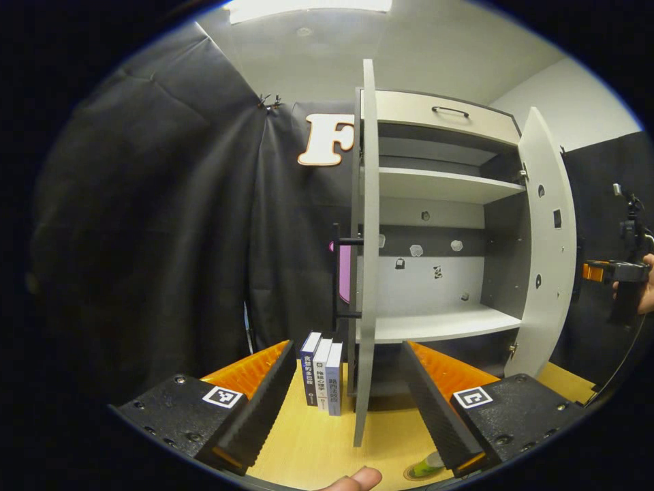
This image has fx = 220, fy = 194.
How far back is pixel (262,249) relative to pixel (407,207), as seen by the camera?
12.3 centimeters
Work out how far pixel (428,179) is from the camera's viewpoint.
49.7 centimeters
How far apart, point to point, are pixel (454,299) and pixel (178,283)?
86.0 centimeters
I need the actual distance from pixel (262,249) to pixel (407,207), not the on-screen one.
55.4 centimeters
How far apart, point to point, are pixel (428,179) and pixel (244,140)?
67.7 centimeters
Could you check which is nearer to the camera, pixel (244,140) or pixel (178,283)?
pixel (178,283)
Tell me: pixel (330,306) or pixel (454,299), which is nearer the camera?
pixel (454,299)
